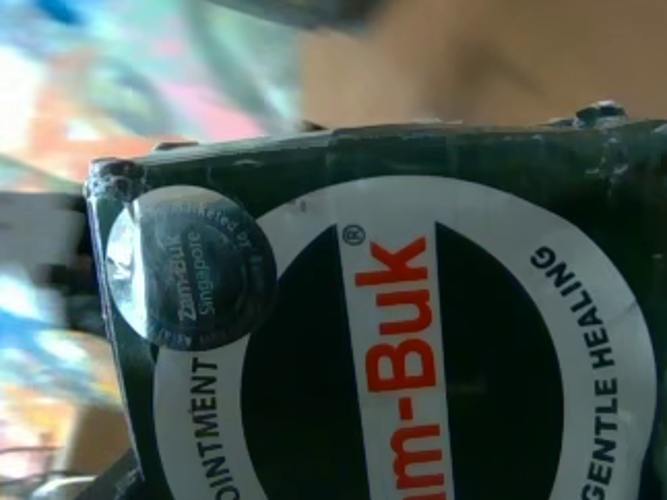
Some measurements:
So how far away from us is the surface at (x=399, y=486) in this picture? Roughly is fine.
about 3 in

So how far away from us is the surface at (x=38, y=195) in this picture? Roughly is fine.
about 16 in

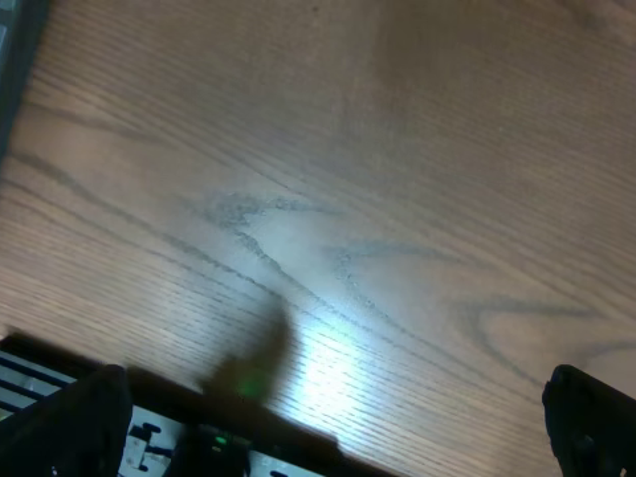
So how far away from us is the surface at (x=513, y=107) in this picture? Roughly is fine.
about 12 in

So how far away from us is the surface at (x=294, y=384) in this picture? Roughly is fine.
about 14 in

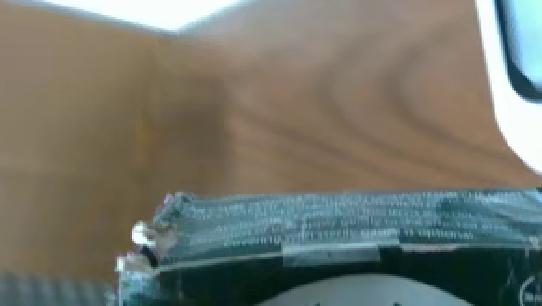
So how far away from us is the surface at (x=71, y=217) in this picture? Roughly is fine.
about 34 in

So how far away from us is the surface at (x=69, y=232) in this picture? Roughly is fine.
about 34 in

